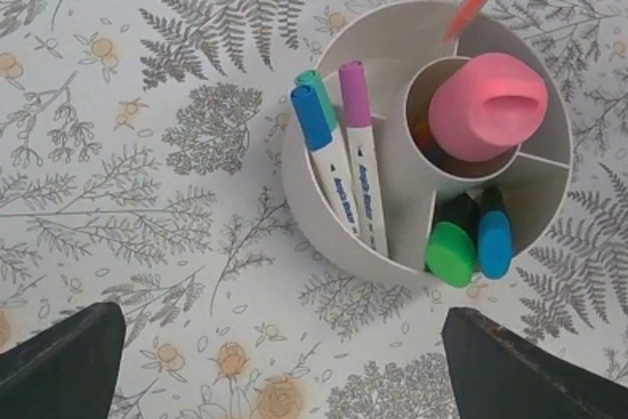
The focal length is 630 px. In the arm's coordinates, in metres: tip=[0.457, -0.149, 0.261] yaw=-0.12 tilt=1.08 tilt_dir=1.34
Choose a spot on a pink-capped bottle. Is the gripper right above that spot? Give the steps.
Pink-capped bottle: at (492, 109)
Where the gripper would land: (208, 349)
Gap right in the picture ≈ 0.102 m
Gap up in the picture ≈ 0.093 m
Picture right, in the arm's axes = (cos(yaw), sin(yaw)) = (cos(-0.12), sin(-0.12)) = (0.993, -0.120)
Picture up, in the arm's axes = (-sin(yaw), cos(yaw)) = (0.120, 0.993)
Move = gap right × picture right + gap up × picture up = 0.102 × (0.993, -0.120) + 0.093 × (0.120, 0.993) = (0.112, 0.080) m
Target = tip + move = (0.457, -0.149) + (0.112, 0.080) = (0.569, -0.069) m
Length of the move = √(0.112² + 0.080²) = 0.138 m
Lined up (within 0.02 m)? 0.138 ≥ 0.02, so no
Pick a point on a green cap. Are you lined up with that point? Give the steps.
Green cap: at (448, 250)
Where the gripper would land: (208, 349)
Gap right in the picture ≈ 0.101 m
Gap up in the picture ≈ 0.042 m
Picture right, in the arm's axes = (cos(yaw), sin(yaw)) = (cos(-0.12), sin(-0.12)) = (0.993, -0.120)
Picture up, in the arm's axes = (-sin(yaw), cos(yaw)) = (0.120, 0.993)
Move = gap right × picture right + gap up × picture up = 0.101 × (0.993, -0.120) + 0.042 × (0.120, 0.993) = (0.105, 0.030) m
Target = tip + move = (0.457, -0.149) + (0.105, 0.030) = (0.562, -0.119) m
Length of the move = √(0.105² + 0.030²) = 0.109 m
Lined up (within 0.02 m)? 0.109 ≥ 0.02, so no
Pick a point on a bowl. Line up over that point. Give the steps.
Bowl: at (317, 197)
Where the gripper would land: (208, 349)
Gap right in the picture ≈ 0.044 m
Gap up in the picture ≈ 0.071 m
Picture right, in the arm's axes = (cos(yaw), sin(yaw)) = (cos(-0.12), sin(-0.12)) = (0.993, -0.120)
Picture up, in the arm's axes = (-sin(yaw), cos(yaw)) = (0.120, 0.993)
Move = gap right × picture right + gap up × picture up = 0.044 × (0.993, -0.120) + 0.071 × (0.120, 0.993) = (0.052, 0.065) m
Target = tip + move = (0.457, -0.149) + (0.052, 0.065) = (0.509, -0.084) m
Length of the move = √(0.052² + 0.065²) = 0.083 m
Lined up to begin with (within 0.02 m)? 0.083 ≥ 0.02, so no
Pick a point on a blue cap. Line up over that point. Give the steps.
Blue cap: at (492, 243)
Where the gripper would land: (208, 349)
Gap right in the picture ≈ 0.124 m
Gap up in the picture ≈ 0.046 m
Picture right, in the arm's axes = (cos(yaw), sin(yaw)) = (cos(-0.12), sin(-0.12)) = (0.993, -0.120)
Picture up, in the arm's axes = (-sin(yaw), cos(yaw)) = (0.120, 0.993)
Move = gap right × picture right + gap up × picture up = 0.124 × (0.993, -0.120) + 0.046 × (0.120, 0.993) = (0.129, 0.031) m
Target = tip + move = (0.457, -0.149) + (0.129, 0.031) = (0.586, -0.118) m
Length of the move = √(0.129² + 0.031²) = 0.133 m
Lined up to begin with (within 0.02 m)? 0.133 ≥ 0.02, so no
